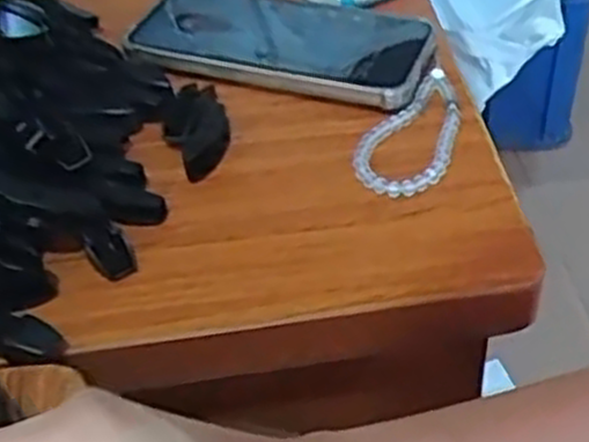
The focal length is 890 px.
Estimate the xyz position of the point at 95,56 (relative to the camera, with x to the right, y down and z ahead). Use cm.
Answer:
(-10.4, -8.7, 51.0)

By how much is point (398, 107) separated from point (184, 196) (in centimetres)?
12.5

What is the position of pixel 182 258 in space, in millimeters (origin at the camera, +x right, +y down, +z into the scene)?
(-50, 18, 423)

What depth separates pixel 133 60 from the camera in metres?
0.517

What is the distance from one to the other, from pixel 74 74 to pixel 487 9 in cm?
60.6

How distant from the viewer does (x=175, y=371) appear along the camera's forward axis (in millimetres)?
399

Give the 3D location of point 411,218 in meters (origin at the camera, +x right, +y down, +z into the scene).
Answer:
(0.056, -0.001, 0.430)

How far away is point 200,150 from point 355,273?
10.6 cm

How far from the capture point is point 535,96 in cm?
131.7

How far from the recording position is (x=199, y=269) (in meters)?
0.416

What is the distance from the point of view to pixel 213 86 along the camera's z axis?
509mm

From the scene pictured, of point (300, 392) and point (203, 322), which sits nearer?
point (203, 322)

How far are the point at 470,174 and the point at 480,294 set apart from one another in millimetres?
82

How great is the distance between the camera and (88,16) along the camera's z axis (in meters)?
0.566

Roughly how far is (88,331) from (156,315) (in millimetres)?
28

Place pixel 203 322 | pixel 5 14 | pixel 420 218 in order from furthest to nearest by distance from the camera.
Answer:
1. pixel 5 14
2. pixel 420 218
3. pixel 203 322

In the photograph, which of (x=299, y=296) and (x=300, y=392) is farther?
(x=300, y=392)

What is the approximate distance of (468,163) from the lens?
45.9 cm

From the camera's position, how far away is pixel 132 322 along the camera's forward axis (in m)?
0.394

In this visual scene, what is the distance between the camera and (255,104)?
506mm

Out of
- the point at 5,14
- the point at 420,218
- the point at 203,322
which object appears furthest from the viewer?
the point at 5,14

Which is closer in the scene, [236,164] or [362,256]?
[362,256]

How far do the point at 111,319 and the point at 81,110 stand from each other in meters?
0.135
